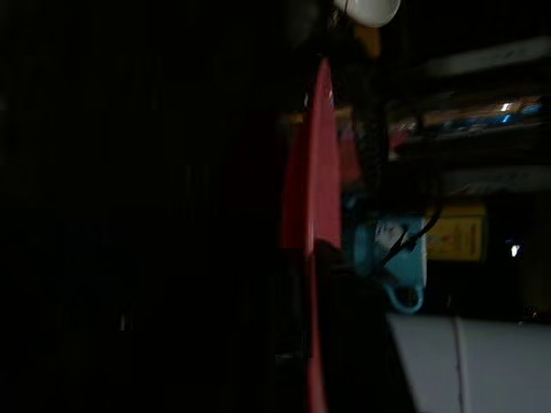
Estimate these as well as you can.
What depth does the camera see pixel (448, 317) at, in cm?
38.6

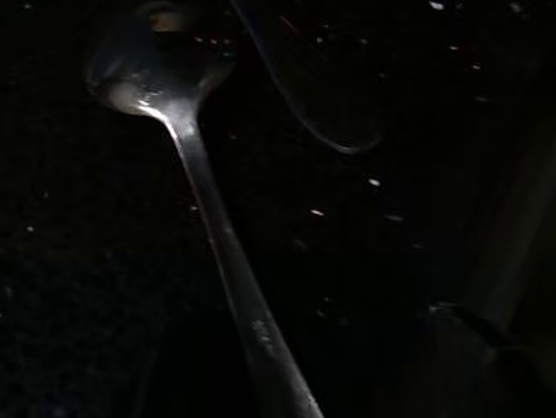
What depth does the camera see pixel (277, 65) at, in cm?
16.1

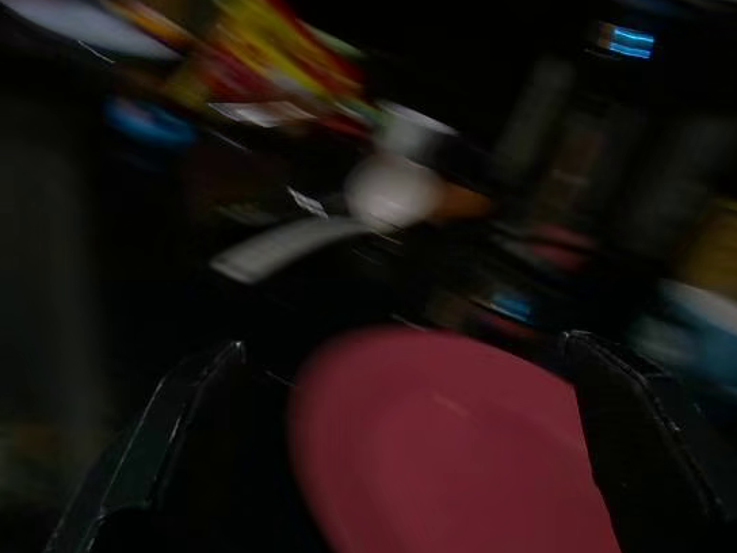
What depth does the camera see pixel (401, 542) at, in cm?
21.9

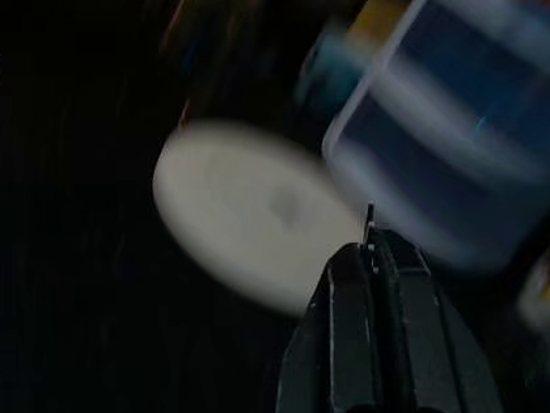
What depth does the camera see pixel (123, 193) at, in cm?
32.6

